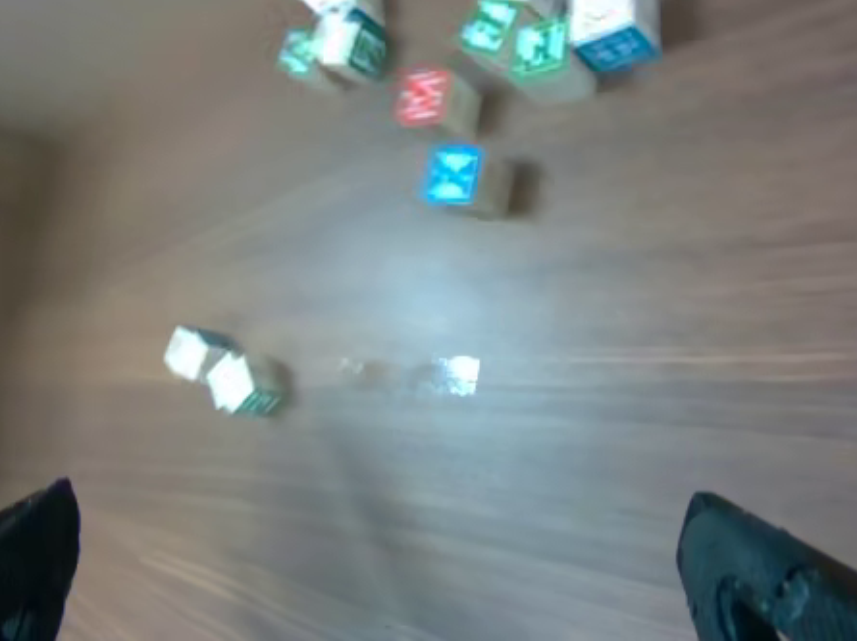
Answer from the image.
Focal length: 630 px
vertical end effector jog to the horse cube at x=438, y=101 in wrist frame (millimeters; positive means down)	-25
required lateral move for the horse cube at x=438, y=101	right
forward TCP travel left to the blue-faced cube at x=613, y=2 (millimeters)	237
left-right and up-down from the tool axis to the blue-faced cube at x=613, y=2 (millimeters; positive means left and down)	[-104, -74]
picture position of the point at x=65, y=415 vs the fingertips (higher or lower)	higher
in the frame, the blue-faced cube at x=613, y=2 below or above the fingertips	above
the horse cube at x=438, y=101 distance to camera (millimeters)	343
